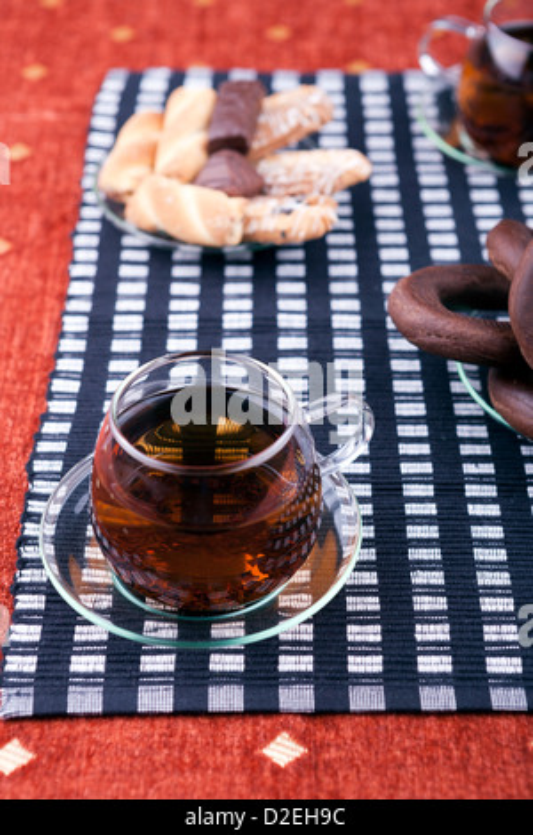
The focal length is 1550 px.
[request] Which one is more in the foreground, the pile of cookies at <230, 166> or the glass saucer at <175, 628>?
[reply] The glass saucer.
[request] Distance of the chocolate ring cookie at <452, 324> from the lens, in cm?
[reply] About 75.0 centimetres.
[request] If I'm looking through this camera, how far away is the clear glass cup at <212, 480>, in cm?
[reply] About 62.7 centimetres.
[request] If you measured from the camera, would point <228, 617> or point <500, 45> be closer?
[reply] Point <228, 617>.
